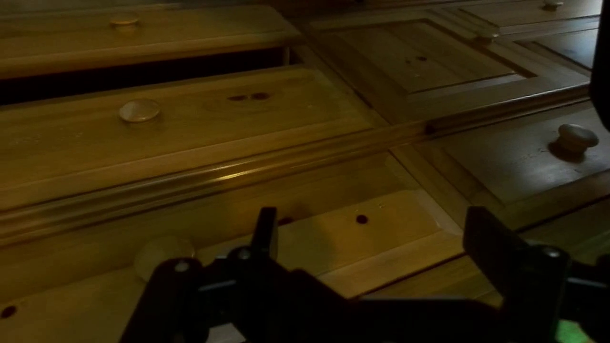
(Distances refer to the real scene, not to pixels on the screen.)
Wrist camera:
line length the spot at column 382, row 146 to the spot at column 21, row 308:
0.368 m
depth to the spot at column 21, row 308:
0.252 m
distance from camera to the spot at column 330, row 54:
0.613 m
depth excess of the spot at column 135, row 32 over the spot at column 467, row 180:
0.157 m
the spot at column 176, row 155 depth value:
0.373 m
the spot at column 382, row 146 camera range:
0.425 m
